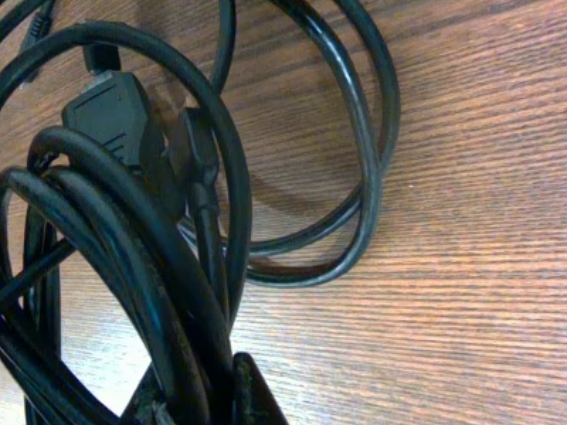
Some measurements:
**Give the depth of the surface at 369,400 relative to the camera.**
From the lens, the surface at 369,400 is about 0.174 m away.

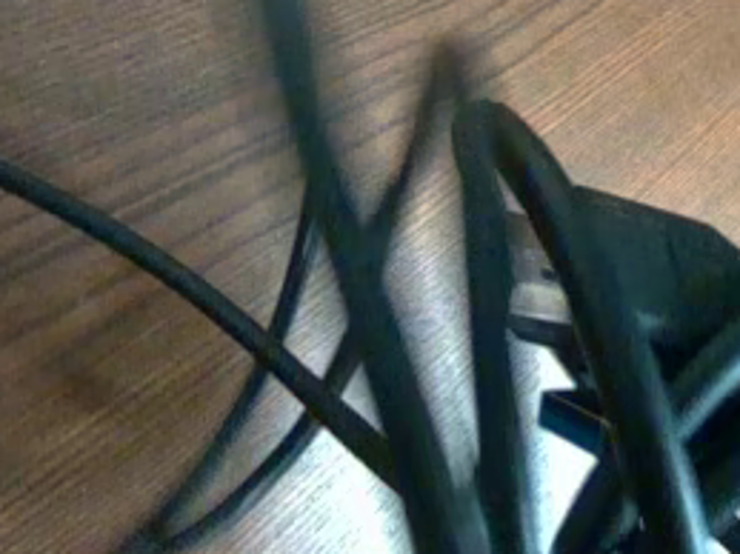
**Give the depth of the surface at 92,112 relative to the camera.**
From the lens, the surface at 92,112 is about 0.254 m away.

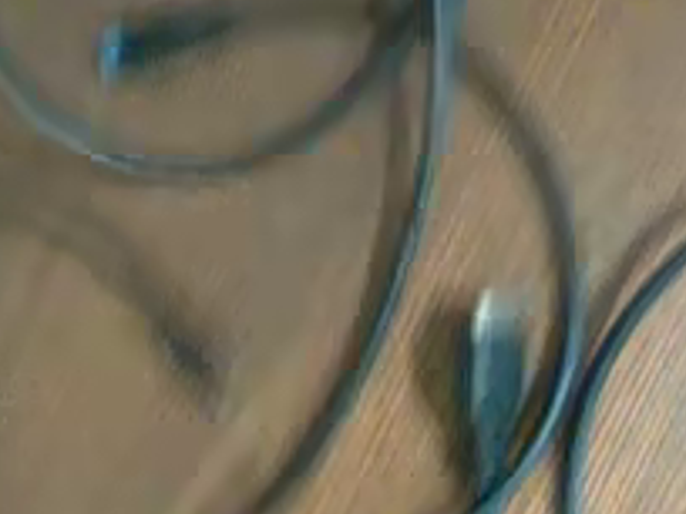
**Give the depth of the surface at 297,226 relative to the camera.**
From the lens, the surface at 297,226 is about 0.330 m away.

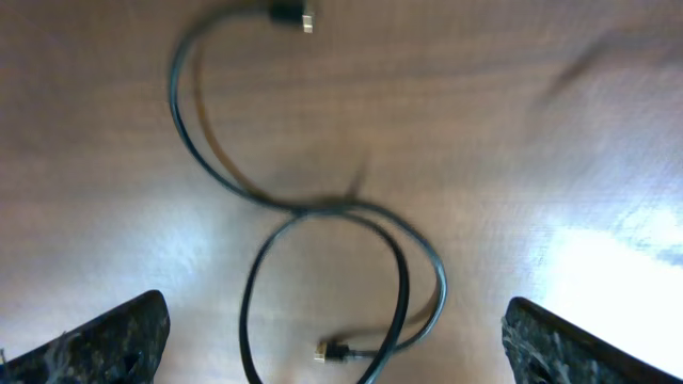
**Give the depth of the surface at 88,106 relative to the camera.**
From the lens, the surface at 88,106 is about 0.293 m away.

